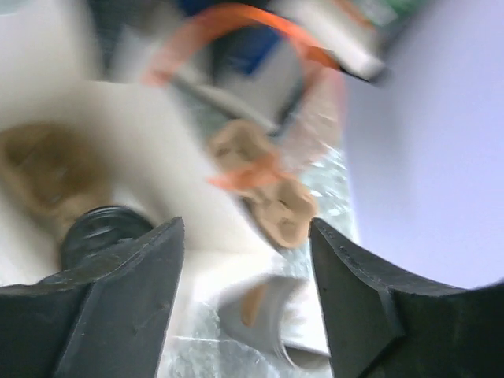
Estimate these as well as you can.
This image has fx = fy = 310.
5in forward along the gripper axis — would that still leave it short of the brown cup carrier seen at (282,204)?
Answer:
yes
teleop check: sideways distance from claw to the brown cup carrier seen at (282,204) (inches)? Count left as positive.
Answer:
-1.7
